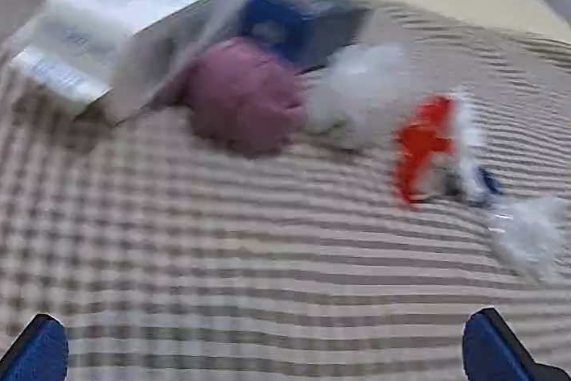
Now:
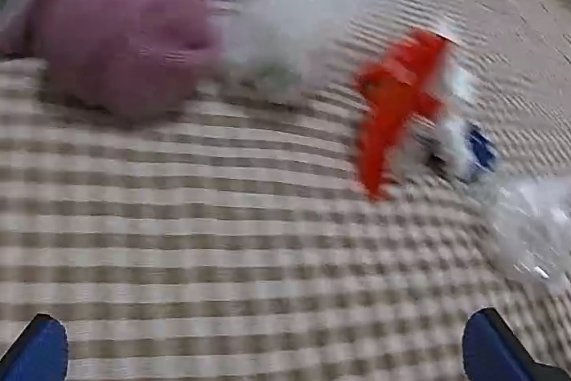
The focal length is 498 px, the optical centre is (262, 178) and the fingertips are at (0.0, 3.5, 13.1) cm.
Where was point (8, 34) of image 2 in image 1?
[169, 90]
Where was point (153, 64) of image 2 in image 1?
[267, 115]
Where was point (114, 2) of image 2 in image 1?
[242, 74]
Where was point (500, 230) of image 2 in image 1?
[499, 233]
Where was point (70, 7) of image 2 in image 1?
[214, 76]
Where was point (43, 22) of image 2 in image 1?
[194, 84]
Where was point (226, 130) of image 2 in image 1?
[309, 161]
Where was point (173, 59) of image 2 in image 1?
[280, 113]
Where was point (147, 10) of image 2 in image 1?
[263, 81]
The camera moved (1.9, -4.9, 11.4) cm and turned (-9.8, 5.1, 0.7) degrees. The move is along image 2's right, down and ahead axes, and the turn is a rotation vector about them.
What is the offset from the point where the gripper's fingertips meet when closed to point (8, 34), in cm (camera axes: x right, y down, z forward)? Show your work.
In image 1: (169, 90)
Lens distortion: too large to triangulate
Estimated depth ≈ 20.2 cm
Right of the camera ≈ -11.7 cm
Down from the camera ≈ -6.7 cm
Offset = (right, down, depth) − fingertips = (-11.7, -6.7, 20.2) − (0.0, 3.5, 13.1) = (-11.7, -10.2, 7.1) cm
Would closing now pinch that exact spot? no
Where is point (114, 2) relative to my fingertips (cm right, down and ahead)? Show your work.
In image 1: (242, 74)
Lens distortion: too large to triangulate
Estimated depth ≈ 17.5 cm
Right of the camera ≈ -5.6 cm
Down from the camera ≈ -6.7 cm
Offset = (right, down, depth) − fingertips = (-5.6, -6.7, 17.5) − (0.0, 3.5, 13.1) = (-5.6, -10.2, 4.4) cm
Would closing now pinch that exact spot? no
